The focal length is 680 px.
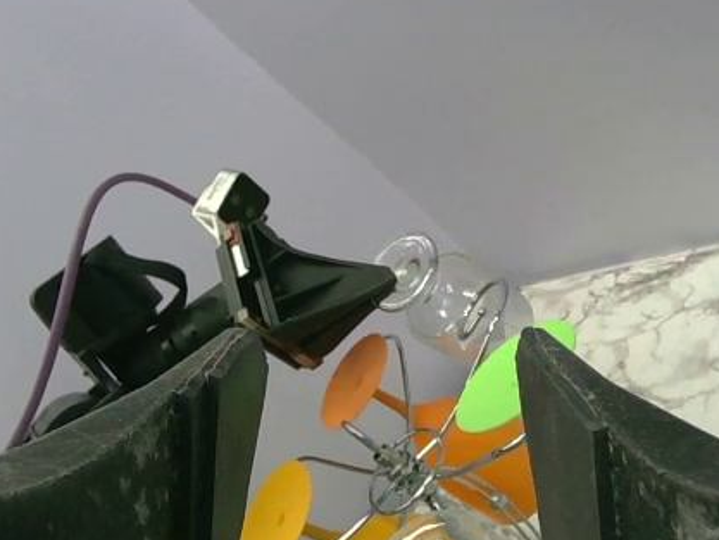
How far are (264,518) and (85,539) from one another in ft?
1.326

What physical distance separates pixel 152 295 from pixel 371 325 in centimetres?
51.4

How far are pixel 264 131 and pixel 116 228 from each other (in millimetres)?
237

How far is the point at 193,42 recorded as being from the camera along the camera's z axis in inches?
34.95

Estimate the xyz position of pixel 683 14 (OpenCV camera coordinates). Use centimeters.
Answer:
(28.7, -22.6, 57.1)

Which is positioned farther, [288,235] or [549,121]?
[288,235]

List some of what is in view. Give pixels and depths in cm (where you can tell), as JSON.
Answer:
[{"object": "rack hub", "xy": [409, 470], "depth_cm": 38.2}, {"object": "held glass", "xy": [461, 304]}]

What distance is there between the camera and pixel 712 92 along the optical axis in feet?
2.025

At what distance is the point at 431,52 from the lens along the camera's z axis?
0.757m

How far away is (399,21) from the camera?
0.743 metres

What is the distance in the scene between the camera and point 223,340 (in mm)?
139

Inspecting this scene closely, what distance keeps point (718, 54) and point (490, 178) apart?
0.353m

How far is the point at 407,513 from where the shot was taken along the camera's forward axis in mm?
373

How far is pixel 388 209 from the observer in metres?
1.009

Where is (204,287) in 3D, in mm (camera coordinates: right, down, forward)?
(-188, 21, 847)

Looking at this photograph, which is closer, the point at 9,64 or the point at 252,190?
the point at 252,190

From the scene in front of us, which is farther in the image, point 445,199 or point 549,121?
point 445,199

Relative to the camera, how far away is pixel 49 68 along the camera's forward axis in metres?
0.792
